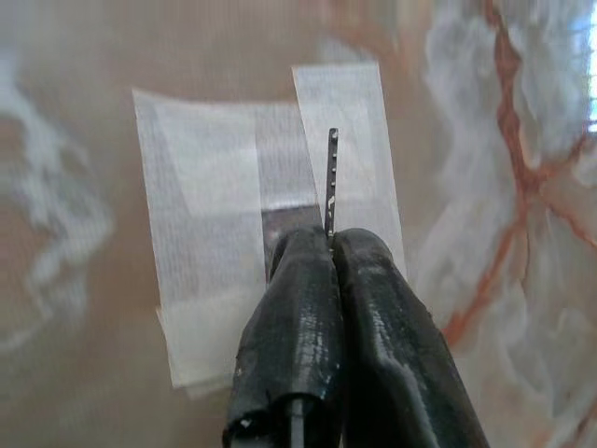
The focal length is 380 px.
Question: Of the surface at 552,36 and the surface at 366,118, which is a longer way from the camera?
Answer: surface at 552,36

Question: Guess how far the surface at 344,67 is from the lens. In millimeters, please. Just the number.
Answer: 131

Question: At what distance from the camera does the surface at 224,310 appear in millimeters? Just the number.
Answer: 125

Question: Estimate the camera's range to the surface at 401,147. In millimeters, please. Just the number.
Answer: 146

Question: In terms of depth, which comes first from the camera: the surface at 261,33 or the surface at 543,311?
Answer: surface at 261,33

